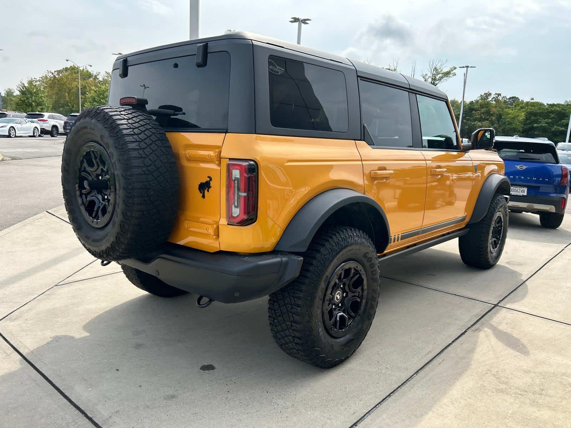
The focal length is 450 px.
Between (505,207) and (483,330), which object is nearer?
(483,330)

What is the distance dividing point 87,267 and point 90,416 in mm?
2867

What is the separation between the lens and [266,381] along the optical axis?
279 cm

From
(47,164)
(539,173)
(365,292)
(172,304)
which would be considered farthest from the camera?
(47,164)

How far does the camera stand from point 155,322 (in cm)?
359

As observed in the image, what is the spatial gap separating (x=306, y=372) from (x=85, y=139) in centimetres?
200

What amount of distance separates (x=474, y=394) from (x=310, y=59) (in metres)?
2.29

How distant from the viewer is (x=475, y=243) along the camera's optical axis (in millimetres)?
5023

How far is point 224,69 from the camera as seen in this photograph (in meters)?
2.54

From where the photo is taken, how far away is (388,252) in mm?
3699

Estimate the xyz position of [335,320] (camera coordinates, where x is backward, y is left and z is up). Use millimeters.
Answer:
(-2910, -326, -691)

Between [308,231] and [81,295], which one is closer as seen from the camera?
[308,231]

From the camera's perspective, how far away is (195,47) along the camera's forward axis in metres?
2.73

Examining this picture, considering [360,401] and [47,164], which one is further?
[47,164]

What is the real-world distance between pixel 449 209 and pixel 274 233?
2.47m

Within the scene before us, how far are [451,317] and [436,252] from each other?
95.9 inches

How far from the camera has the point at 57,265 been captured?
497 centimetres

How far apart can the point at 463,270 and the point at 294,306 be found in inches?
133

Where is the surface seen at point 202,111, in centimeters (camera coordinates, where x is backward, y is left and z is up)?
(-262, 49, 60)

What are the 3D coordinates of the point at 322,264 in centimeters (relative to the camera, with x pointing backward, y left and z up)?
(-267, -22, -30)

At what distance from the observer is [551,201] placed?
7.68 m

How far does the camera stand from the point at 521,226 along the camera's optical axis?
328 inches

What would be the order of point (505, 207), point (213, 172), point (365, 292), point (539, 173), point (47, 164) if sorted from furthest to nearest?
1. point (47, 164)
2. point (539, 173)
3. point (505, 207)
4. point (365, 292)
5. point (213, 172)
